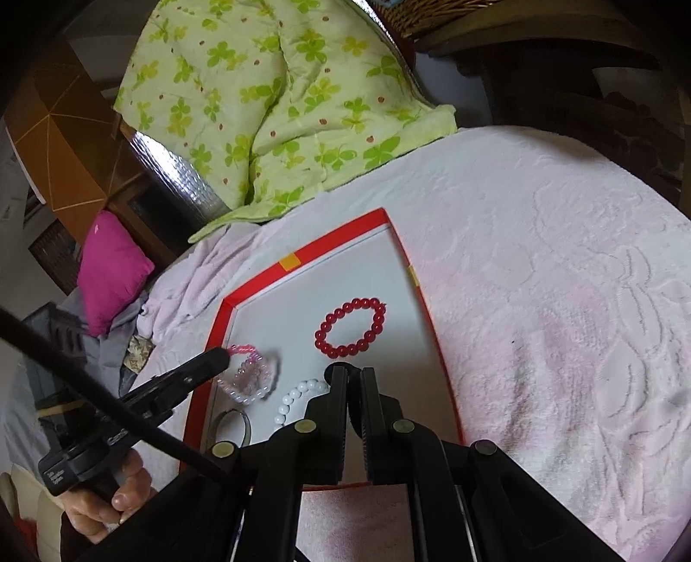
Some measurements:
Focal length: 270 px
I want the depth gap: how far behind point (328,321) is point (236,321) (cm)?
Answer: 11 cm.
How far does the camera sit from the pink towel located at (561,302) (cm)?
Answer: 15 cm.
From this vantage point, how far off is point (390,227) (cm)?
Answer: 30 cm.
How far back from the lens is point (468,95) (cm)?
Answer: 63 cm.
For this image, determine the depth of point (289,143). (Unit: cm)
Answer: 65 cm.
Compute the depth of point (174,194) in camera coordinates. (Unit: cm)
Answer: 85 cm.
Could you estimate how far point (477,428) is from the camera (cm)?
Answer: 14 cm.
